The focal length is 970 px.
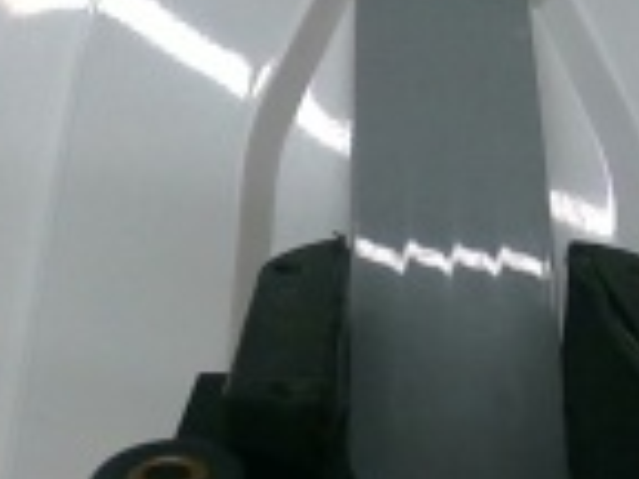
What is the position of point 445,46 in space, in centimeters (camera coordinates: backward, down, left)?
(-13.0, -2.6, -1.7)

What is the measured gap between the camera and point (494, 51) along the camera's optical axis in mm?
129

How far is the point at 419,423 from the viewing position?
0.096 metres

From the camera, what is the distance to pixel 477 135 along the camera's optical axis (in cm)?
11.9

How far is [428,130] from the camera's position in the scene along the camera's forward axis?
0.120 metres

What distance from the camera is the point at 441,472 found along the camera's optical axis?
94 millimetres

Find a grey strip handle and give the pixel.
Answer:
(445, 126)

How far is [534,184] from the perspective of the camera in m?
0.114

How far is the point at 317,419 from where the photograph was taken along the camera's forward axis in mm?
74

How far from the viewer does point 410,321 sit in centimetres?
10.3
